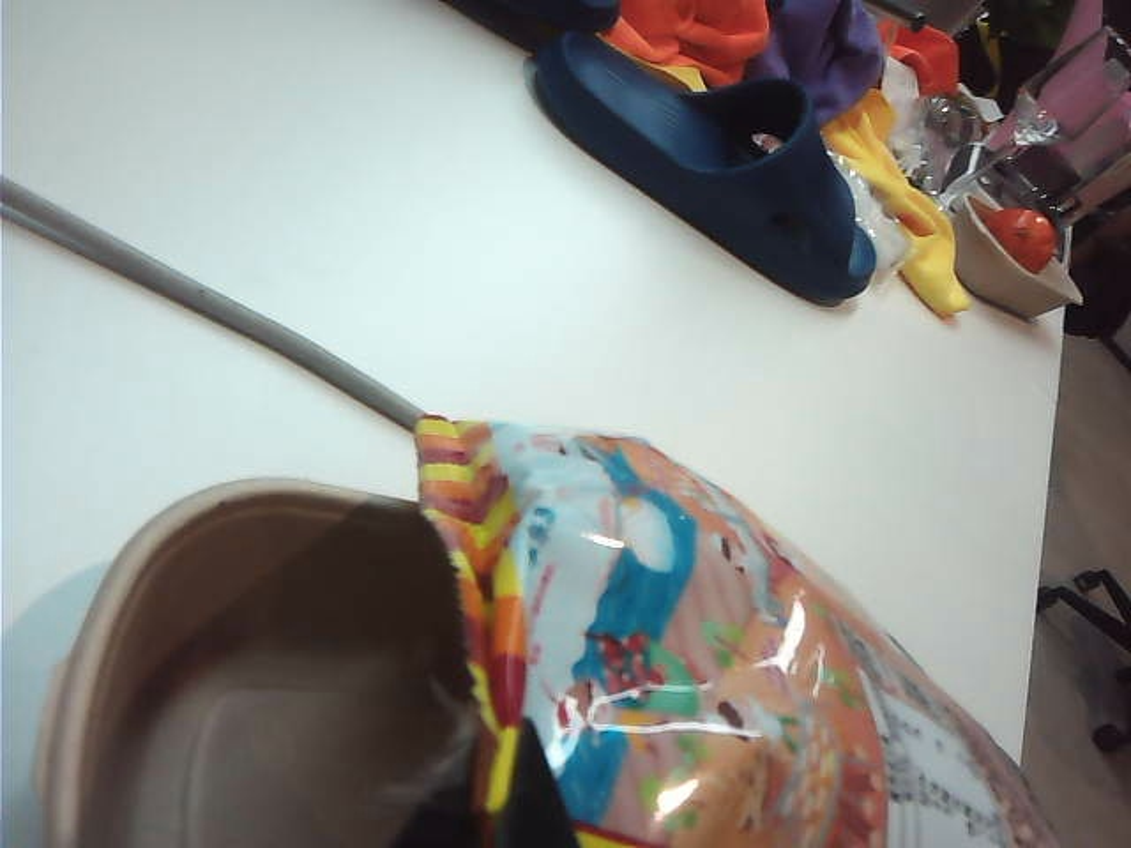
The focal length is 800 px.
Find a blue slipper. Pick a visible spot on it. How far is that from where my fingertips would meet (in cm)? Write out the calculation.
Where the fingertips would meet: pixel (502, 747), depth ≈ 9.5 cm
Blue slipper: pixel (732, 136), depth ≈ 55.5 cm
Ahead = object depth - fingertip depth = 55.5 - 9.5 = 46.0 cm
Right of the fingertips ≈ 11.4 cm
Down from the fingertips ≈ -23.8 cm
Straight-line distance = √(ahead² + right² + down²) = √(46.0² + 11.4² + (-23.8)²) = 53.0 cm
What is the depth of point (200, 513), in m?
0.169
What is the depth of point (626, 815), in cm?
12.3
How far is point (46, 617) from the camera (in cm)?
18.5
